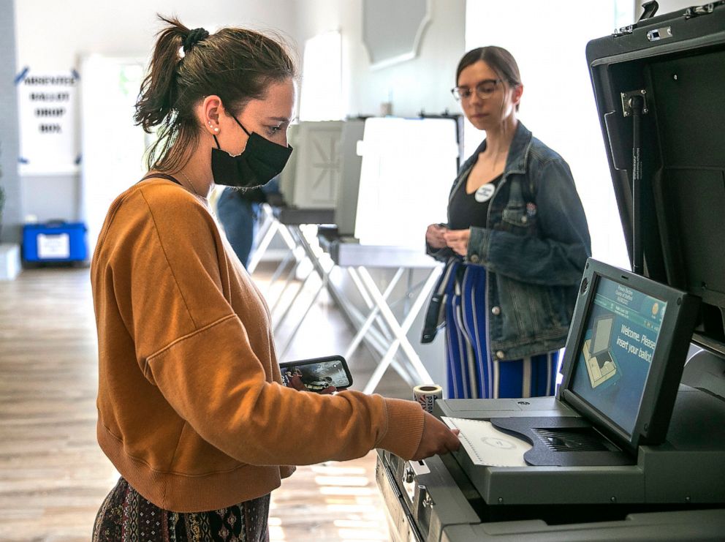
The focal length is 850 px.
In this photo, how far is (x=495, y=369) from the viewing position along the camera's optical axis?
7.29 feet

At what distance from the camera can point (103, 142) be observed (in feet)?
29.9

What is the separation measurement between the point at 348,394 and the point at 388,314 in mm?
2749

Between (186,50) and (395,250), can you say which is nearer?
(186,50)

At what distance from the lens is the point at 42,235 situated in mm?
8789

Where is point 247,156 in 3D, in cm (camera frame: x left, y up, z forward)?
(16, 16, 116)

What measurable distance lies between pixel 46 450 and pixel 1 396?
101 cm

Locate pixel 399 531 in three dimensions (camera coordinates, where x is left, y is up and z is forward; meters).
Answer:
(-0.05, -0.33, 1.08)

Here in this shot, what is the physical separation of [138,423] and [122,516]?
19 centimetres

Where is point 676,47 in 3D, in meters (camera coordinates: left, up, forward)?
(-0.35, 0.25, 0.94)

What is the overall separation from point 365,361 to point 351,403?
4.08 metres

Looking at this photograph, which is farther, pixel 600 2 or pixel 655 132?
pixel 600 2

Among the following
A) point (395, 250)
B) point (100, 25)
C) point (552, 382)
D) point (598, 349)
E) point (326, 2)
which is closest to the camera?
point (598, 349)

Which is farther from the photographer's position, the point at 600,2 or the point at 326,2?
the point at 326,2

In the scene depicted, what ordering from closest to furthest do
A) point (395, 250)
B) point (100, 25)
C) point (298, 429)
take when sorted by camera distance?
point (298, 429)
point (395, 250)
point (100, 25)

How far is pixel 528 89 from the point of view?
3.35 meters

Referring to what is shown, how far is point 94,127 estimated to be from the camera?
356 inches

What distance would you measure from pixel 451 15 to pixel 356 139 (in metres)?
0.73

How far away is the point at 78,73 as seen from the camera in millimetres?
9008

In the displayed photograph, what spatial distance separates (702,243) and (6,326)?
576 cm

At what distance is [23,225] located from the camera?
897 cm

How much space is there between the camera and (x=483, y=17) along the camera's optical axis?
143 inches

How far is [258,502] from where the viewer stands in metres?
1.22
